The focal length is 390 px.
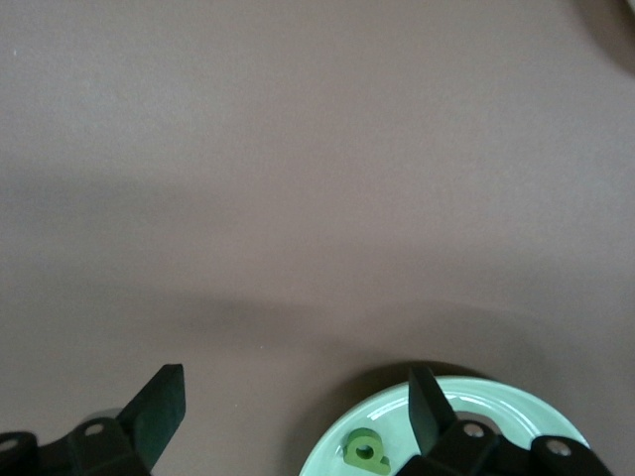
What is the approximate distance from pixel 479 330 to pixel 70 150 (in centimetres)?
28.2

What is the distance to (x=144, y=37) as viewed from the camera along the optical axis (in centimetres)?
22.5

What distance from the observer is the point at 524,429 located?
252mm

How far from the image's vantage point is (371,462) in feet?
0.83

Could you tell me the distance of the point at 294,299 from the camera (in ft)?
0.81

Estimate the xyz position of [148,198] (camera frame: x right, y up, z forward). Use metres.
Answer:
(-0.107, 0.027, 0.238)

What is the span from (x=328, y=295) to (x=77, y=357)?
0.566 feet

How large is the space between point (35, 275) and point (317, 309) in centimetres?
18.3

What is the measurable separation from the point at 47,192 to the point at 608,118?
1.142 ft

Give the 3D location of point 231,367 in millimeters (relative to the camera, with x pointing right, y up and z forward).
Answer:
(-59, -83, 255)

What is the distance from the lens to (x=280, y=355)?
25.4 centimetres

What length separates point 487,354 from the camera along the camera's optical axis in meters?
0.25

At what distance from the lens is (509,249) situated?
0.797ft

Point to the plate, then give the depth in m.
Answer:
(496, 416), 0.251 m

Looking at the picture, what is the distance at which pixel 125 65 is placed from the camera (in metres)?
0.23

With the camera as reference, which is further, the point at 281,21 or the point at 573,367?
the point at 573,367

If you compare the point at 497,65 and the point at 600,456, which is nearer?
the point at 497,65
